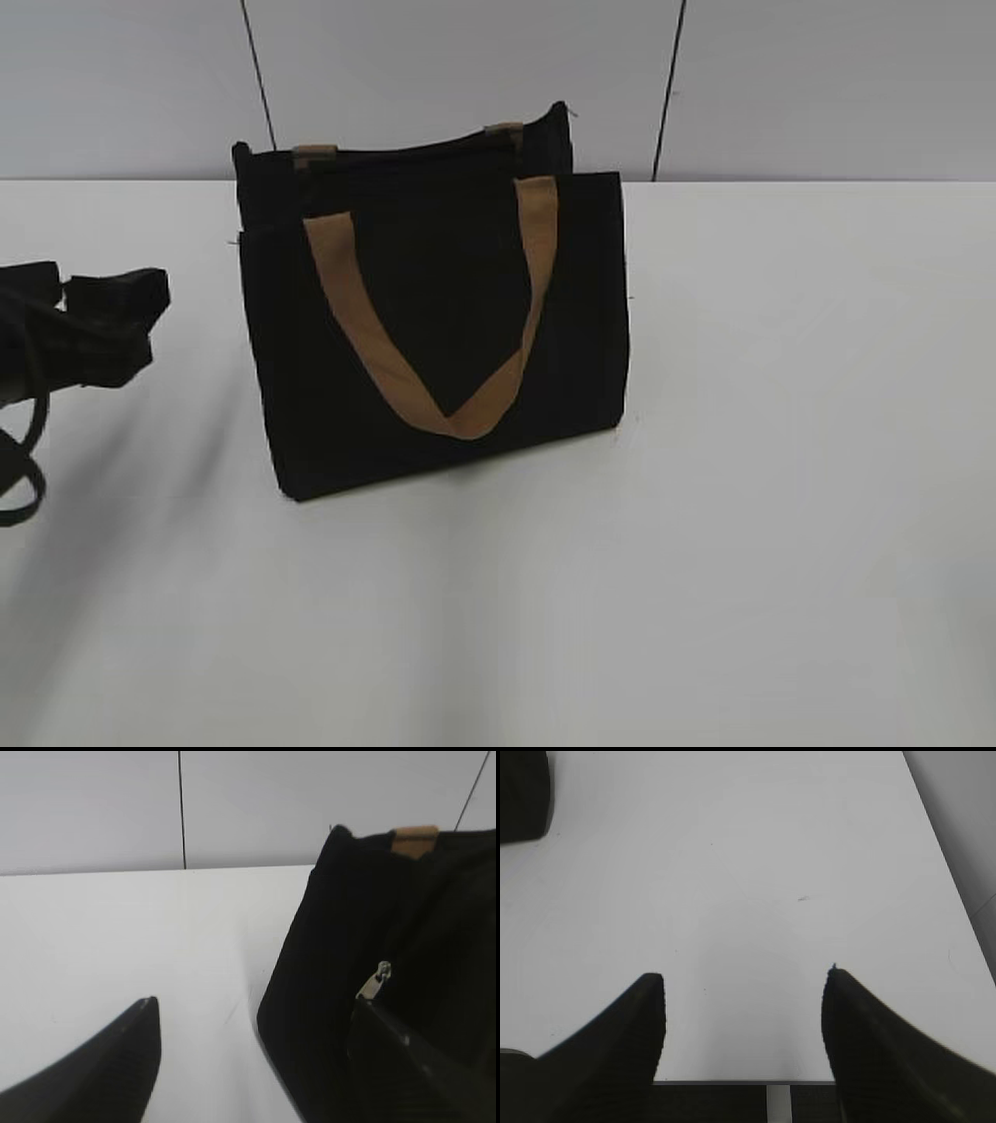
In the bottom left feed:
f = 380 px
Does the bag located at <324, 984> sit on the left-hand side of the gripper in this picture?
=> No
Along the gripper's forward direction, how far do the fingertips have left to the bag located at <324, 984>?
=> 8.7 centimeters more.
